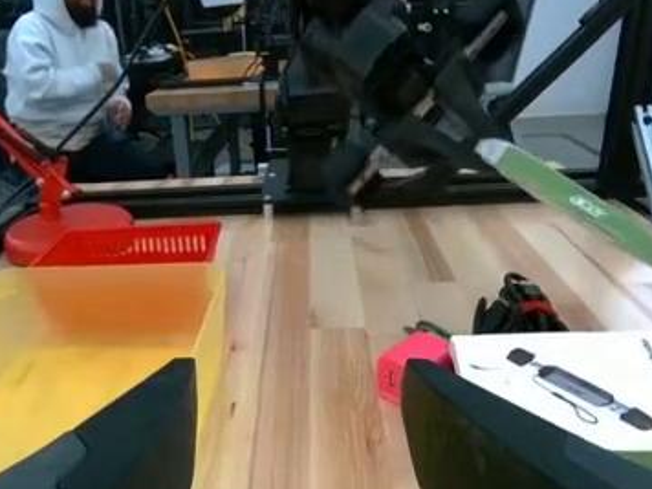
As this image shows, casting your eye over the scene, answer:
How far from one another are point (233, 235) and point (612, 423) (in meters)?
0.459

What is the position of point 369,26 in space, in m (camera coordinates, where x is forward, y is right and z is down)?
(0.425, 0.028, -0.149)

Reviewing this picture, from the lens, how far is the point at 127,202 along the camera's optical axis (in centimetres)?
77.8

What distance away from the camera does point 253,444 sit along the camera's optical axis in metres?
0.345

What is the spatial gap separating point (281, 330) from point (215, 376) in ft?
0.286

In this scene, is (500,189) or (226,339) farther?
(500,189)

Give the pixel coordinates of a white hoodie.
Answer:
(68,59)

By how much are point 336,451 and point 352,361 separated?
0.318 feet

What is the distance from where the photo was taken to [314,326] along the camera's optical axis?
48.1 cm

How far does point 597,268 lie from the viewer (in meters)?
0.576

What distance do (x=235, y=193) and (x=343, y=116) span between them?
18.6 centimetres

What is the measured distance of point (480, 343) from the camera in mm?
362

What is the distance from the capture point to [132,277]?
0.434 m

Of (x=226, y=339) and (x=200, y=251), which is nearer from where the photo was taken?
(x=226, y=339)

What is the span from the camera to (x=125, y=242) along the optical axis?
55.0cm

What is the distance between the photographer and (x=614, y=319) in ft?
1.594

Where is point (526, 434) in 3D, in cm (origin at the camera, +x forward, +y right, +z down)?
(7.7, 2.5, 2.4)

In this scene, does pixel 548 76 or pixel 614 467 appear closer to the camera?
pixel 614 467
